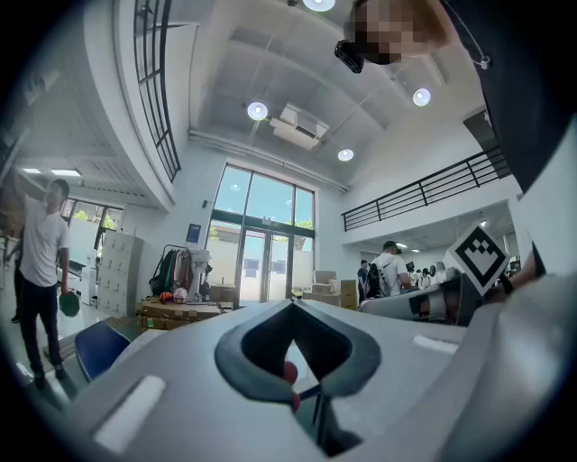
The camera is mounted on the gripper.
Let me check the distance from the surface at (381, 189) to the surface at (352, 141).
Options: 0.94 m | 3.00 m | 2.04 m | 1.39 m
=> 2.04 m
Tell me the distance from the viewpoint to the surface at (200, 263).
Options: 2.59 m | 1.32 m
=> 2.59 m
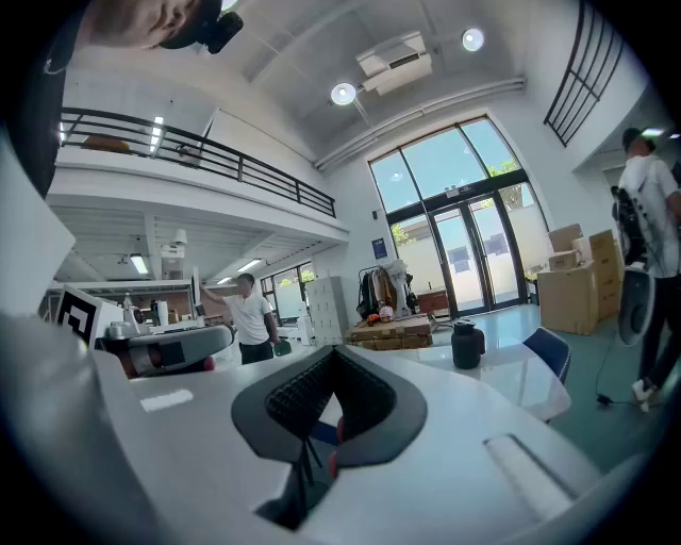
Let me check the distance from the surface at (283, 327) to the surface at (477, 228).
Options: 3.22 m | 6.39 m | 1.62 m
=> 6.39 m
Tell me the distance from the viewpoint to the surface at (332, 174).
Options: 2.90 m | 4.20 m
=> 4.20 m
